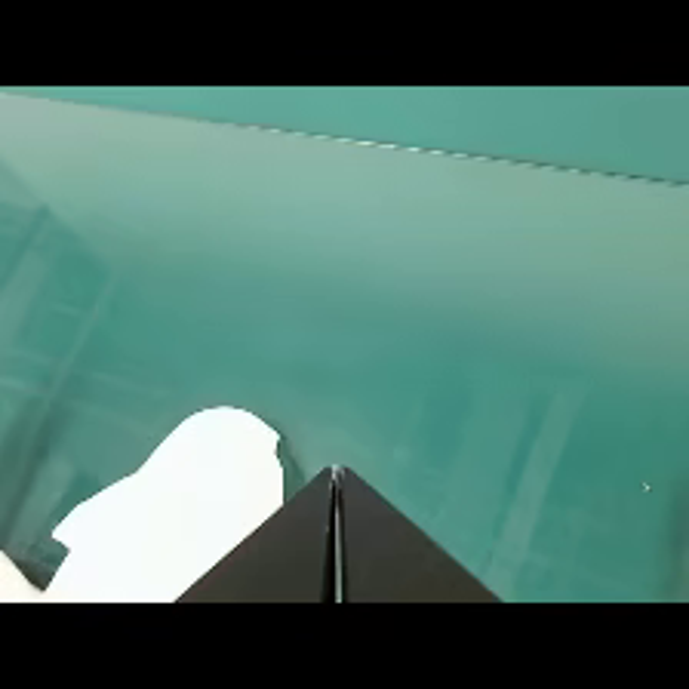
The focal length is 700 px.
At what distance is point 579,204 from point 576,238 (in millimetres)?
33

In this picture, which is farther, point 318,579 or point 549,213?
point 549,213

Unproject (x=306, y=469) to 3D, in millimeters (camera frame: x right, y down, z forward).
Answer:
(5, 65, 528)

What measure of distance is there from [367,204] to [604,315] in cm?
21.5

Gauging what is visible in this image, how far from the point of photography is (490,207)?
58.4cm

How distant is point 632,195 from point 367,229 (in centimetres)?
20.9

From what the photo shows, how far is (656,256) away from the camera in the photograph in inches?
20.94

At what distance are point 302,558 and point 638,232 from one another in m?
0.52

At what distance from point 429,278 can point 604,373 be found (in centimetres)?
15.1

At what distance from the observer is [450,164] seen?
0.61 meters

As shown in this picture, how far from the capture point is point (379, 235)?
594 millimetres

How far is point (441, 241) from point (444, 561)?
0.49 metres

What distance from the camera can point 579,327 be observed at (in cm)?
52.3

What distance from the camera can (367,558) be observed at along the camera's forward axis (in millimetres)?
118

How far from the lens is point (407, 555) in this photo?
0.386ft

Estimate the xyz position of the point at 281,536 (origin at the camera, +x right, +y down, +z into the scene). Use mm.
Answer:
(-3, 28, 126)

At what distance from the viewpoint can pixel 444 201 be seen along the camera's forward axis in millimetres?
596

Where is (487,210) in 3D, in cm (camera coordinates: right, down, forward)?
(15.6, -14.2, 58.3)

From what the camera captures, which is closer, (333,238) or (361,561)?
(361,561)

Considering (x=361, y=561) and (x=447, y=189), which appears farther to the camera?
(x=447, y=189)

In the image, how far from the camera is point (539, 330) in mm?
529
